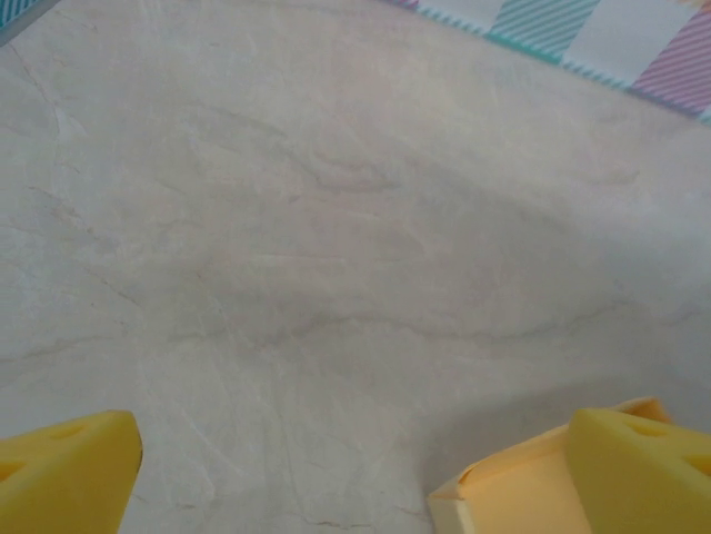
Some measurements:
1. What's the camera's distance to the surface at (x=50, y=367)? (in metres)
0.236m.
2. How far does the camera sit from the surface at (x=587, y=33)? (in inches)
Close to 18.3in.
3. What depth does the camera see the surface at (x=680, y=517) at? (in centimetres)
Depth: 6.3cm.
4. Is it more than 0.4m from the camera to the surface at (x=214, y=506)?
no
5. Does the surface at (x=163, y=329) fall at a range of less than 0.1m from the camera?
no
